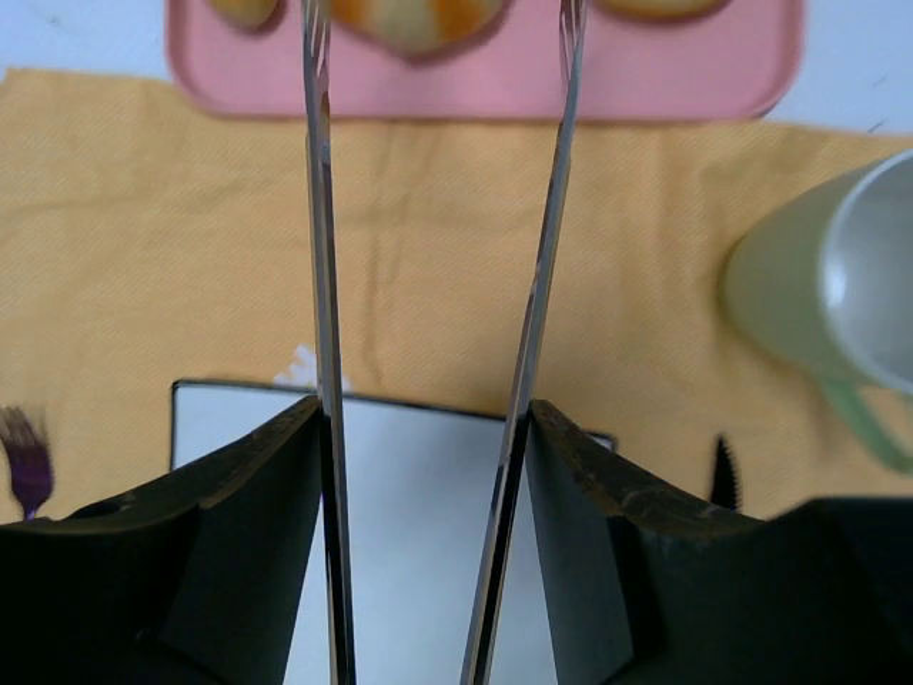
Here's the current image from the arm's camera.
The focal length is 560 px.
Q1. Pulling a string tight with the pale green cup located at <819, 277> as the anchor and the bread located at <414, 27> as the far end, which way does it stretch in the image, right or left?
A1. left

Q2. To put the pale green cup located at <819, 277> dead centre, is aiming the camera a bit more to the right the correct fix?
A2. yes

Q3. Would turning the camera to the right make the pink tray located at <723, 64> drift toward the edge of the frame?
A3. no

